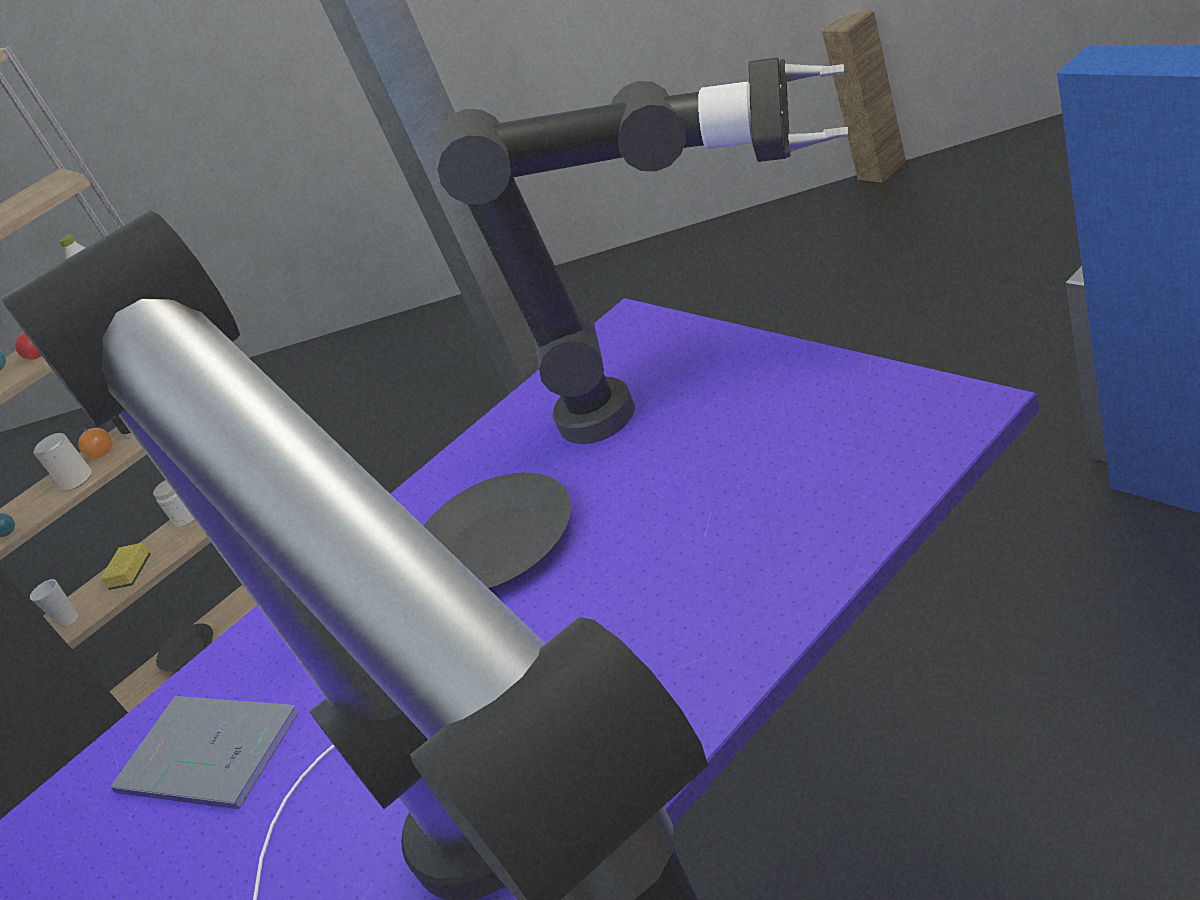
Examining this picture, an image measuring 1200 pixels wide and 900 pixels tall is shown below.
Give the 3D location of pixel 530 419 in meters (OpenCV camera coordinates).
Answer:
(-0.098, -0.043, 1.707)

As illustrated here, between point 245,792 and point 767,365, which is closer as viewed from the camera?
point 245,792

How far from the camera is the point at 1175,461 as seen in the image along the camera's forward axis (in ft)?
7.29

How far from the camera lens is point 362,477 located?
72.0 centimetres

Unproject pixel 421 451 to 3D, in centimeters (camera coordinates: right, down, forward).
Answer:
(-50.1, 0.4, 338.1)

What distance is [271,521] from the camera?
700 mm

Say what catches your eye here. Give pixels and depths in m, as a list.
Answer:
- plate (503, 524): 1.531 m

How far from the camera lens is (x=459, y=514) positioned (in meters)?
1.57

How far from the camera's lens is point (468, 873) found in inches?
42.92

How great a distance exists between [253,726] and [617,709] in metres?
0.91

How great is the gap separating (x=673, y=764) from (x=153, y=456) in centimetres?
46.7

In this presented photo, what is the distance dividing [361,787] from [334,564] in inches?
26.31

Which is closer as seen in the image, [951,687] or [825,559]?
[825,559]

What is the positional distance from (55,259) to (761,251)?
7.714 feet

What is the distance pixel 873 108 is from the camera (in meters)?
3.54

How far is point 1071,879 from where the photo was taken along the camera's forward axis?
5.947ft

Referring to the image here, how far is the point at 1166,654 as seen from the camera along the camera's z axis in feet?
6.75

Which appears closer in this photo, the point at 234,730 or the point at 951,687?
the point at 234,730
